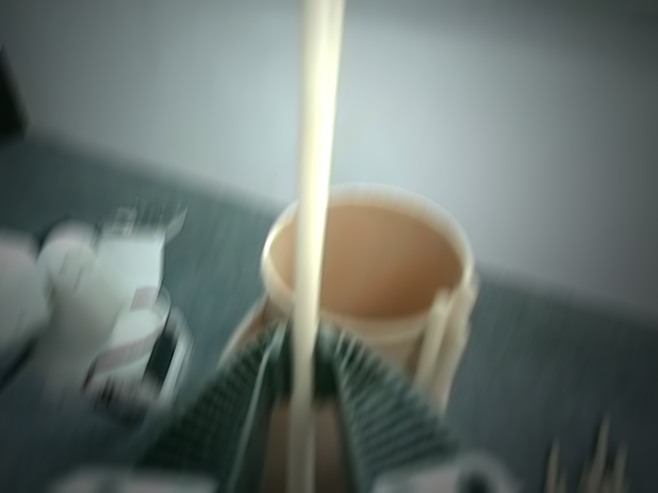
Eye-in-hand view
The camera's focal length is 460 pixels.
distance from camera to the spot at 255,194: 519 mm.
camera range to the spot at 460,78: 361 mm.
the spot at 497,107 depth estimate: 360 mm.
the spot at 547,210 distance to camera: 386 mm.
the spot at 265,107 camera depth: 453 mm.
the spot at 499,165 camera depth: 384 mm.
